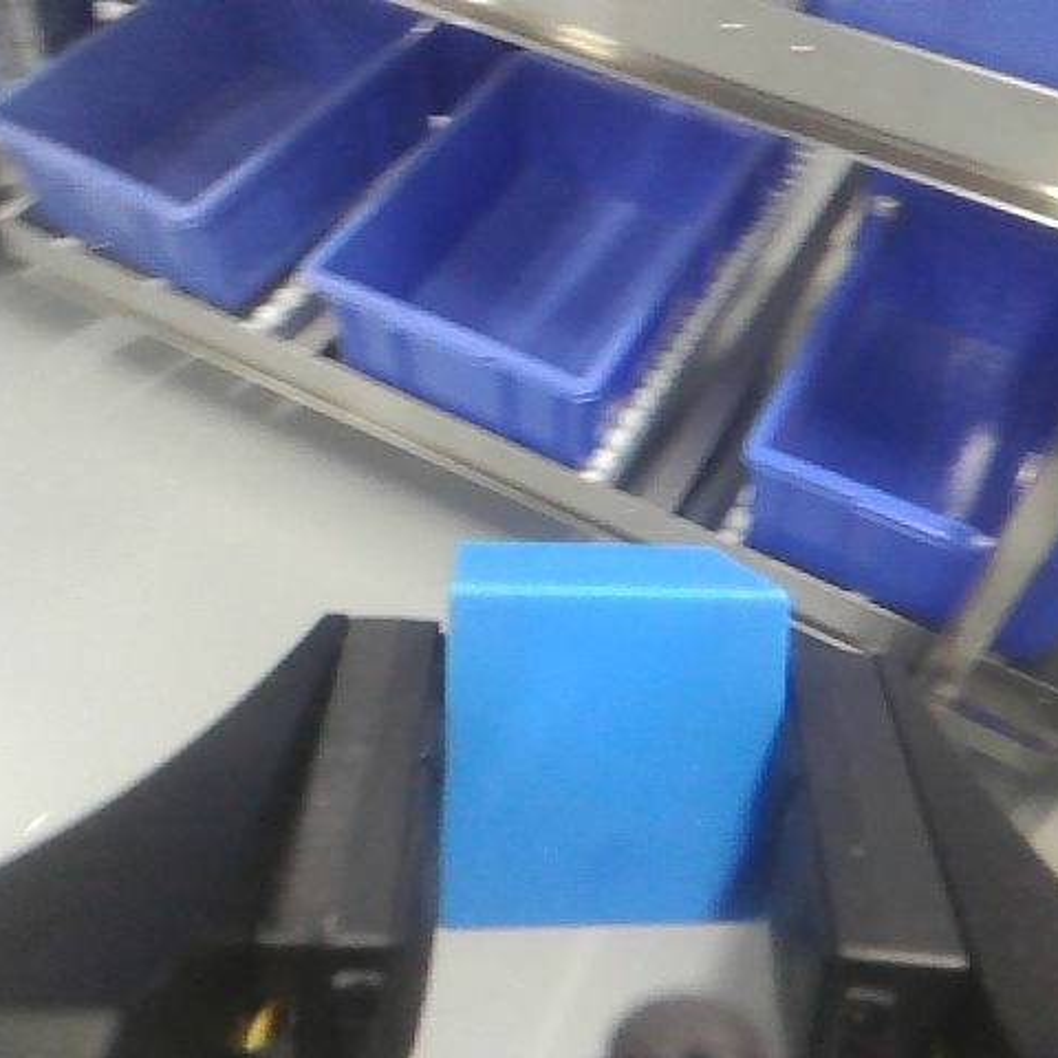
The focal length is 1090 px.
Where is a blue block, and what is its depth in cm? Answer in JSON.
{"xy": [616, 671], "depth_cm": 10.4}
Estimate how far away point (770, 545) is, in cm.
107.4
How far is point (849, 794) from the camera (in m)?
0.09
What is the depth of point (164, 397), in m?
1.38
